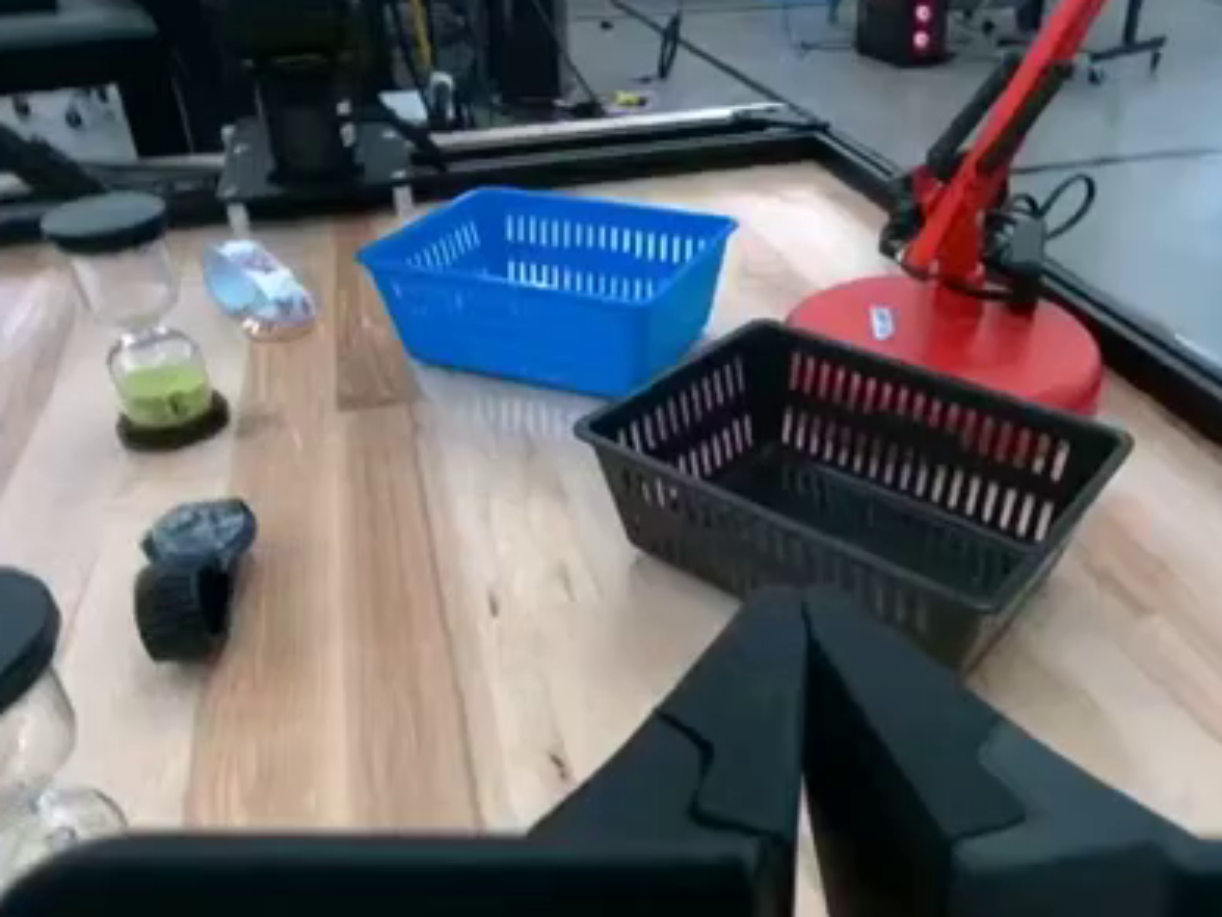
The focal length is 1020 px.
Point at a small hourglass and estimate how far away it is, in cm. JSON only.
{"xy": [110, 229], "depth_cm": 38.5}
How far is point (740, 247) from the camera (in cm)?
63.5
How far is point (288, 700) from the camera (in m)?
0.312
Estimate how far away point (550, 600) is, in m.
0.351
